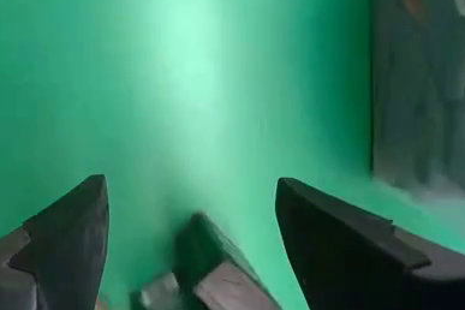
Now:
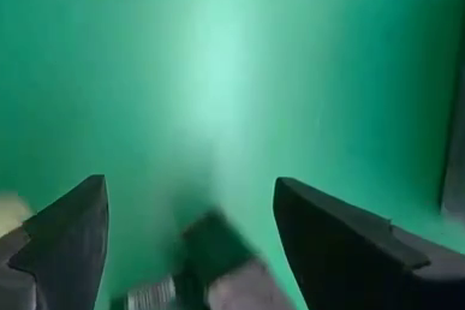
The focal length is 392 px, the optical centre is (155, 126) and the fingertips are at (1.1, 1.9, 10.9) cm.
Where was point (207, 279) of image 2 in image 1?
[200, 273]
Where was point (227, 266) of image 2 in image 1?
[215, 260]
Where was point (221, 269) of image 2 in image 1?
[211, 264]
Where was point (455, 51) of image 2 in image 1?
[367, 41]
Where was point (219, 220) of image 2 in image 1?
[204, 218]
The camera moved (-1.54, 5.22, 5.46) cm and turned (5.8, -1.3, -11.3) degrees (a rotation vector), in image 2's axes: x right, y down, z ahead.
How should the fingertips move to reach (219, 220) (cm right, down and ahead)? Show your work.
Same point in image 1: (204, 218)
Lens distortion: small
Without the rotation = (204, 218) rotated by (-5.8, 1.3, 11.3) degrees = (191, 270)
Disparity in y = 270 - 220 = 50 px
Pixels from centre = 270 - 126 = 144 px
Depth = (focal length × move down - pixels from centre × move ahead) / disparity = (392 × 5.22 - 144 × 5.46) / 50 = (2046.24 - 786.24) / 50 = 1260 / 50 = 25.2 cm
Right of the camera = (x - centre x) × depth / focal length = (219 - 155) × 25.2 / 392 = 4.1 cm
Down from the camera = (y - centre y) × depth / focal length = (220 - 126) × 25.2 / 392 = 6.0 cm
Offset = (right, down, depth) - fingertips = (4.1, 6.0, 25.2) - (1.1, 1.9, 10.9) = (3.0, 4.1, 14.3) cm
Would closing now pinch that exact spot? no
